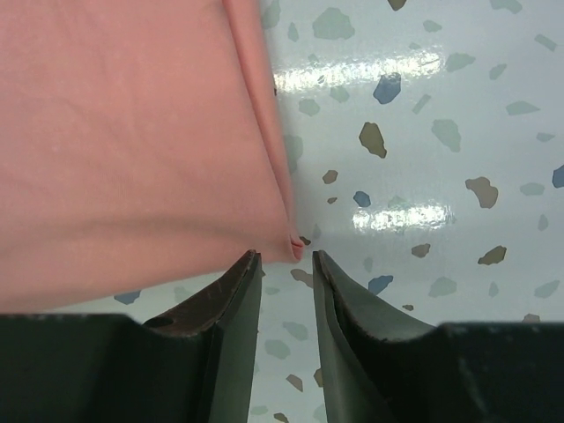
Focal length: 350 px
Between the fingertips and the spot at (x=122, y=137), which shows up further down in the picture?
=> the fingertips
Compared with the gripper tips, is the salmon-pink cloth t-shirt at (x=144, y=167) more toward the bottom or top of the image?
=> top
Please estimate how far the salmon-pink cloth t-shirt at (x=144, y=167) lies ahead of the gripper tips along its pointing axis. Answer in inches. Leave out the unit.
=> 1.9
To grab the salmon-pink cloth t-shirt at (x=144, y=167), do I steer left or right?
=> left
